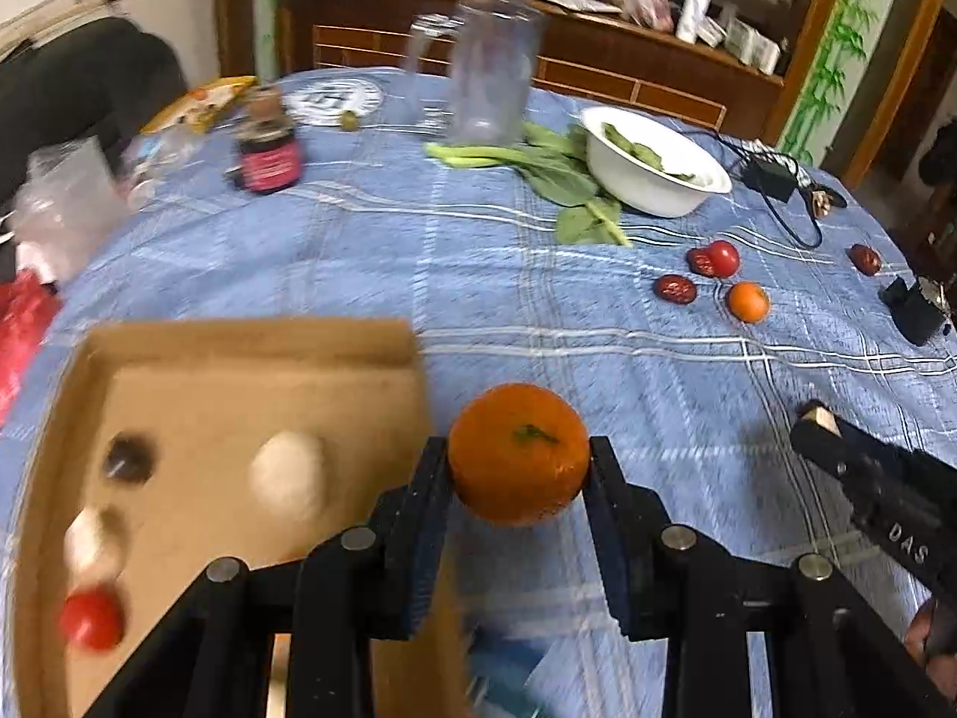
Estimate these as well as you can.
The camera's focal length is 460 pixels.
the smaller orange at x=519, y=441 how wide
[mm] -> 33 mm.
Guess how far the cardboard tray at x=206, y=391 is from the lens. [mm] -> 210 mm.
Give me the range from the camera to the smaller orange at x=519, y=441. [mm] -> 101 mm.
